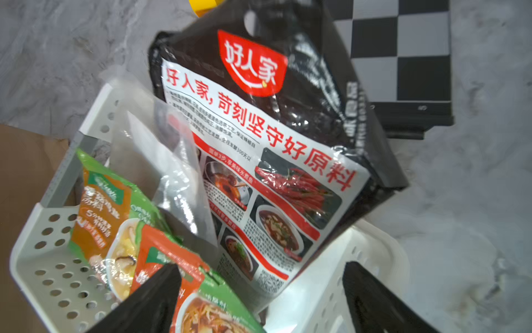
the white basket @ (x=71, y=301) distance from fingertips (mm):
213
